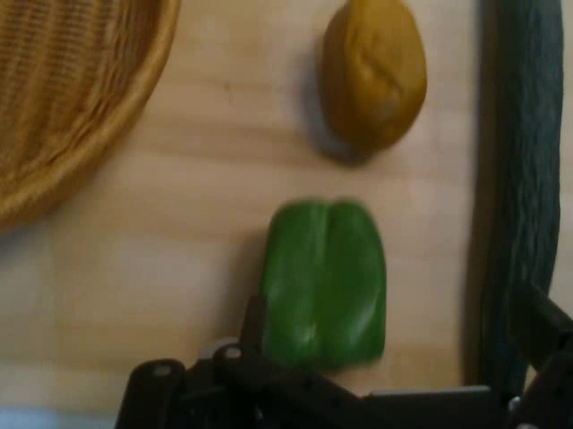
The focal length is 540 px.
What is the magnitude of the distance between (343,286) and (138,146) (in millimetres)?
155

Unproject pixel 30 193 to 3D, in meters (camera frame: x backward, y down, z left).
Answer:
(-0.257, -0.010, 0.120)

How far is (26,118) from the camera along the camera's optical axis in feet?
1.076

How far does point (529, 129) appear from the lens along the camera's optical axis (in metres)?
0.335

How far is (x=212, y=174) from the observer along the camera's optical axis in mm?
337

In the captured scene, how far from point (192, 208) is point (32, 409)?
13.9 centimetres

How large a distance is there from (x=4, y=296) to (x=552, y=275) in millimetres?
317

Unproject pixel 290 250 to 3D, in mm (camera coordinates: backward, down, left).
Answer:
(-283, 19, -2)

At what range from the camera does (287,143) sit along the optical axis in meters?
0.349

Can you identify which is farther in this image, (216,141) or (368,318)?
(216,141)

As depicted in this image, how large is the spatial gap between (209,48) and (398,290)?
0.653 feet

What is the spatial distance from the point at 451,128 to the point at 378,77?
83mm

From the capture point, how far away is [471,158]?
1.184ft

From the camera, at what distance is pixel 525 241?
0.323m

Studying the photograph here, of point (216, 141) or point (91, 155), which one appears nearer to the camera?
point (91, 155)

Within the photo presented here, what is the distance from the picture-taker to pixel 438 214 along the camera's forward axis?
34.8 centimetres

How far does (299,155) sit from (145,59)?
11.3 centimetres

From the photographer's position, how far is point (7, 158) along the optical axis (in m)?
0.320

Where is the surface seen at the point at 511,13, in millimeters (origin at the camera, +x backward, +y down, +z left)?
(-352, -129, -144)

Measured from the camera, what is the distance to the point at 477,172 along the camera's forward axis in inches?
14.13

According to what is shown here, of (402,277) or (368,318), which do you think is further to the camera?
(402,277)
